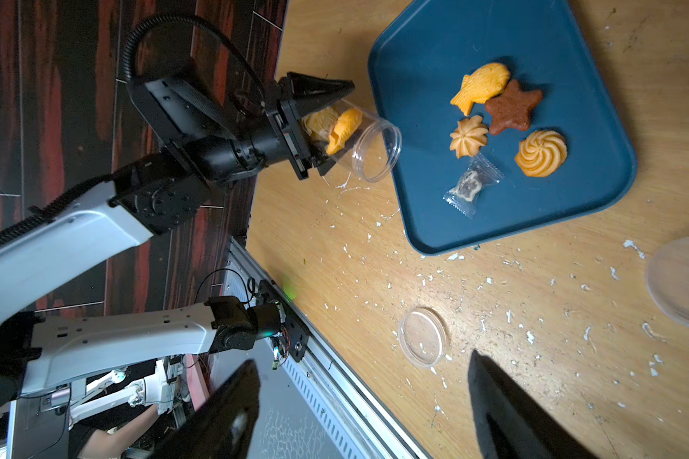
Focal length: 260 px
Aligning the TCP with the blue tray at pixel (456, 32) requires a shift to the right.
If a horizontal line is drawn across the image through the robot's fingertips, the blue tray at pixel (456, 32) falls above it.
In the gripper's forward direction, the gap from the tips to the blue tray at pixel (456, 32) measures 31.5 centimeters.
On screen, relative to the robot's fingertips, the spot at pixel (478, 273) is higher.
